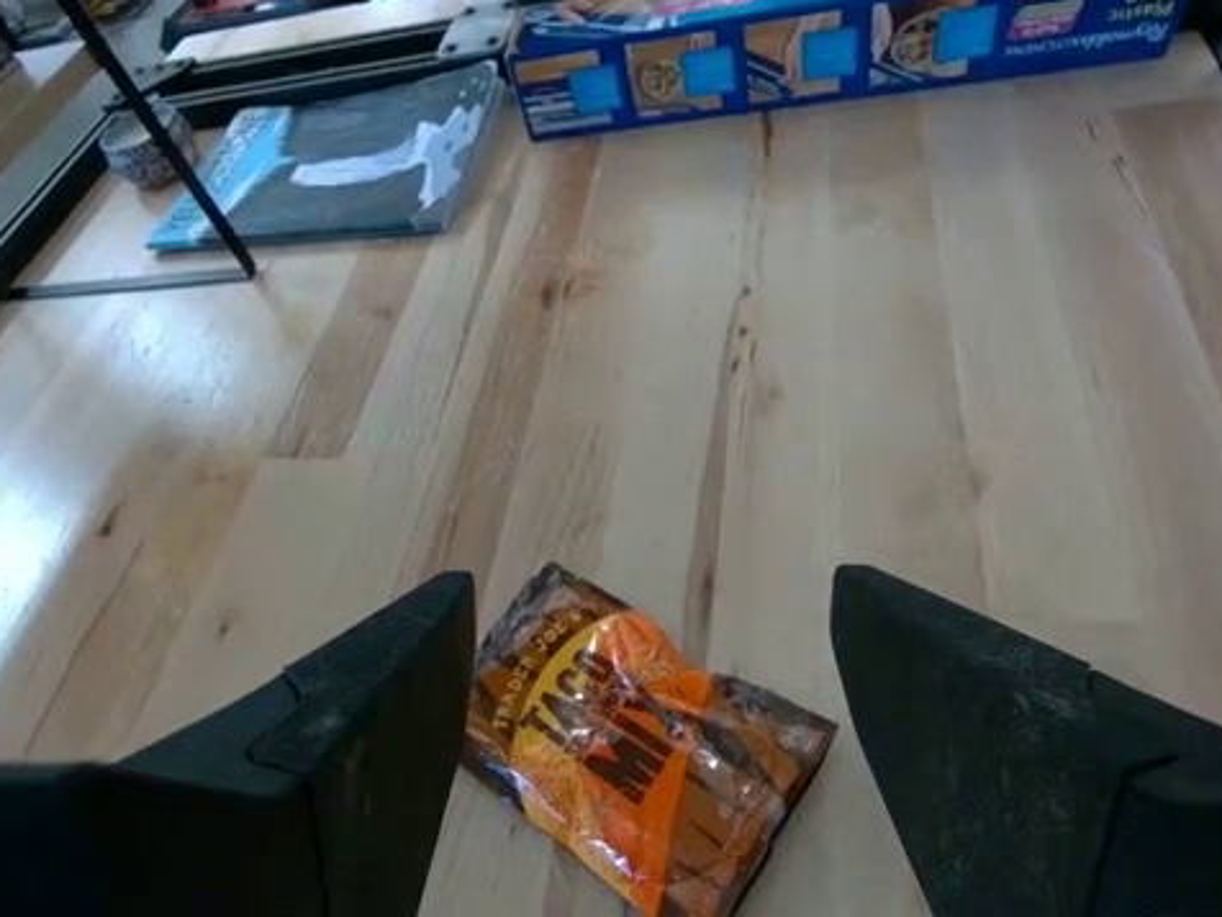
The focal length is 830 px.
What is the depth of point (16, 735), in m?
0.33
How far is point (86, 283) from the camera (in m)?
0.55
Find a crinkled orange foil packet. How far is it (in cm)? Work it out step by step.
Location: (650, 753)
Edge pixels: (569, 846), (679, 655)
Span in pixels = √((679 - 569)² + (846 - 655)²) = 220 px
Physical span ≈ 6.9 cm
Depth = focal length · physical span / span in pixels = 830 · 6.9 / 220 = 26.0 cm
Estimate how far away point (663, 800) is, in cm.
24.4
